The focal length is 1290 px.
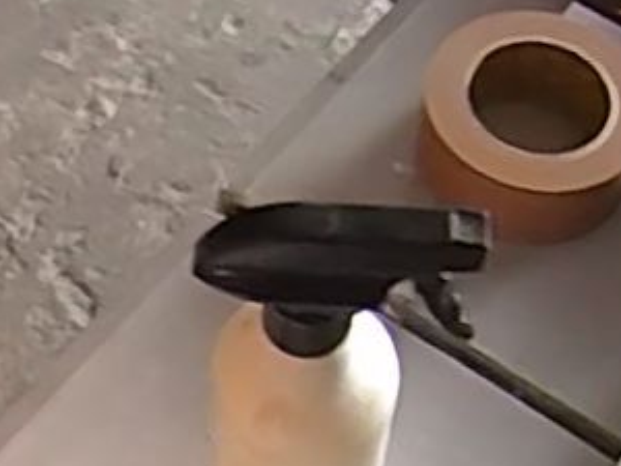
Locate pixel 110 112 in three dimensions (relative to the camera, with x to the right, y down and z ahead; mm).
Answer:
(-248, -149, 1611)

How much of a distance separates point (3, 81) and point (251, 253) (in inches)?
50.93

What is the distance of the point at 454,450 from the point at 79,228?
97.7cm

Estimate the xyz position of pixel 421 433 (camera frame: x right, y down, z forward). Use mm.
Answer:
(52, 94, 602)

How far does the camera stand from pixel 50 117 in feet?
5.219

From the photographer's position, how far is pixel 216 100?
64.16 inches

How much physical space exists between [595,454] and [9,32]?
124.1 centimetres

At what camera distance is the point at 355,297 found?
0.398 m

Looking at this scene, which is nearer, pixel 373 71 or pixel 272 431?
pixel 272 431

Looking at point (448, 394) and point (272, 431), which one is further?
point (448, 394)

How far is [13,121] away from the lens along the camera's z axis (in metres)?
1.593

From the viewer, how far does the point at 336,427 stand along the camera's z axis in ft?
1.454

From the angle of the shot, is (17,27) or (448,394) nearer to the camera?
(448,394)

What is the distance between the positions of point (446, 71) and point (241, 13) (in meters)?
1.075

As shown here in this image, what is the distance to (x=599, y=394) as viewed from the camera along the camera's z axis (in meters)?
0.615

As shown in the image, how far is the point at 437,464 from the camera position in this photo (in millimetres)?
590

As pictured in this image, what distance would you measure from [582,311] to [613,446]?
0.076m

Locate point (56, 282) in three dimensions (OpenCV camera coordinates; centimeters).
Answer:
(-28.5, 5.6, 145.9)

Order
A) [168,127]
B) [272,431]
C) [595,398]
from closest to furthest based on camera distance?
[272,431]
[595,398]
[168,127]

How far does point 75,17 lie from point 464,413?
1.200 meters

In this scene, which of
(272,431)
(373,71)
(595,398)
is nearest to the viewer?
(272,431)

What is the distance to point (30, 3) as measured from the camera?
1697mm

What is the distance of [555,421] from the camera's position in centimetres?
61.0
